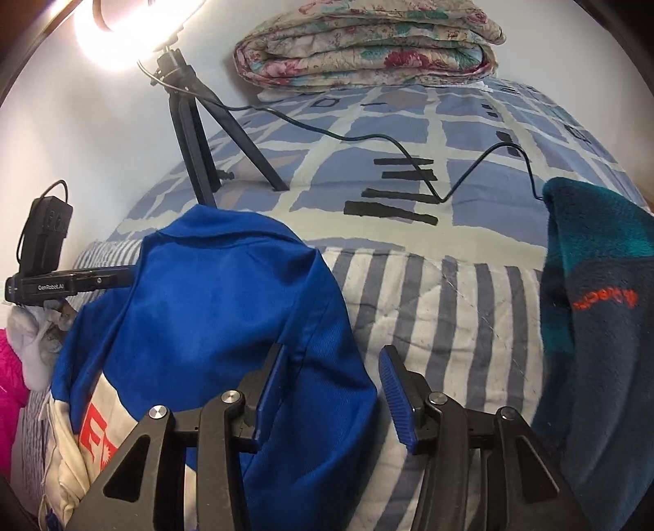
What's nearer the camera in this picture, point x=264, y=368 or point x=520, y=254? point x=264, y=368
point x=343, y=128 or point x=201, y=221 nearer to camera point x=201, y=221
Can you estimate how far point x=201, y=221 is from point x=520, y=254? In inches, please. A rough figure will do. 10 inches
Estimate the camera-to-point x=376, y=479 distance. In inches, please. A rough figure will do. 3 inches
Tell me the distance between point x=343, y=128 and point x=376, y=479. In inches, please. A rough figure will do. 16 inches
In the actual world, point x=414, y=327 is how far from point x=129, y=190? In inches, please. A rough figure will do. 24 inches
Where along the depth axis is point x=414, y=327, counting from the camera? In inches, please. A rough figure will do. 5 inches
